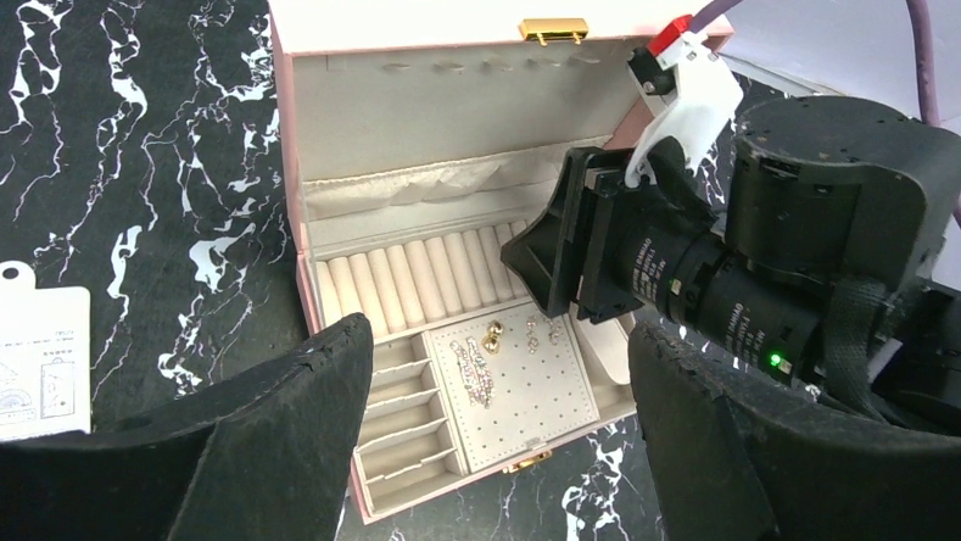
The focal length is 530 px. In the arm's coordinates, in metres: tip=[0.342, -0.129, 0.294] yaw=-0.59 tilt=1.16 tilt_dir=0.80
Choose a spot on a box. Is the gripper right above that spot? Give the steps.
Box: at (442, 89)
Going straight down, the gripper lands at: (361, 373)
Offset right in the picture: about 0.006 m
Offset up in the picture: about 0.133 m
Picture right, in the arm's axes = (cos(yaw), sin(yaw)) = (cos(-0.59), sin(-0.59)) = (0.831, -0.556)
Picture up, in the arm's axes = (-sin(yaw), cos(yaw)) = (0.556, 0.831)
Move = offset right * picture right + offset up * picture up = 0.006 * (0.831, -0.556) + 0.133 * (0.556, 0.831) = (0.079, 0.107) m
New position = tip + move = (0.342, -0.129) + (0.079, 0.107) = (0.421, -0.022) m
Length of the move = sqrt(0.079^2 + 0.107^2) = 0.133 m
Lined up (within 0.02 m)? 0.133 >= 0.02, so no
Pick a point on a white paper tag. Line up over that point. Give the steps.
White paper tag: at (44, 314)
Going straight down, the gripper lands at: (361, 373)
Offset right in the picture: about -0.203 m
Offset up in the picture: about 0.033 m
Picture right, in the arm's axes = (cos(yaw), sin(yaw)) = (cos(-0.59), sin(-0.59)) = (0.831, -0.556)
Picture up, in the arm's axes = (-sin(yaw), cos(yaw)) = (0.556, 0.831)
Move = offset right * picture right + offset up * picture up = -0.203 * (0.831, -0.556) + 0.033 * (0.556, 0.831) = (-0.150, 0.140) m
New position = tip + move = (0.342, -0.129) + (-0.150, 0.140) = (0.192, 0.011) m
Length of the move = sqrt((-0.150)^2 + 0.140^2) = 0.205 m
Lined up to begin with (within 0.02 m)? 0.205 >= 0.02, so no
